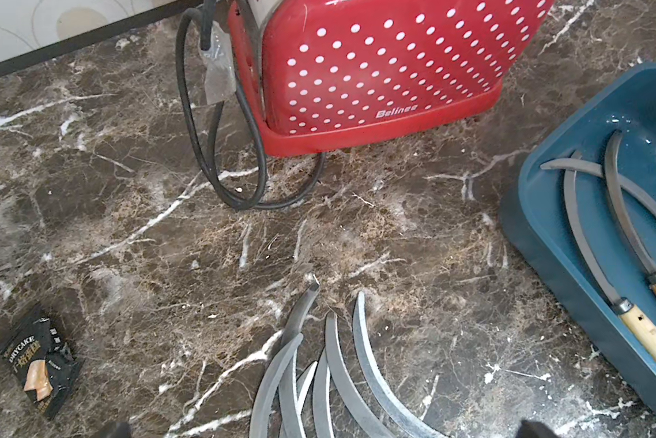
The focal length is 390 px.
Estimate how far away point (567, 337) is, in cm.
38.5
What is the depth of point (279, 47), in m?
0.27
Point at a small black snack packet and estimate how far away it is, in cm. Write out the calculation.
Pixel: (35, 351)
Opposite edges: (16, 325), (68, 396)
Size in pixels = √((68 - 16)² + (396 - 325)²) = 88 px
Actual size ≈ 7.5 cm
Distance = focal length · actual size / size in pixels = 390 · 7.5 / 88 = 33.2 cm
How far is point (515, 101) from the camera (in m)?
0.46
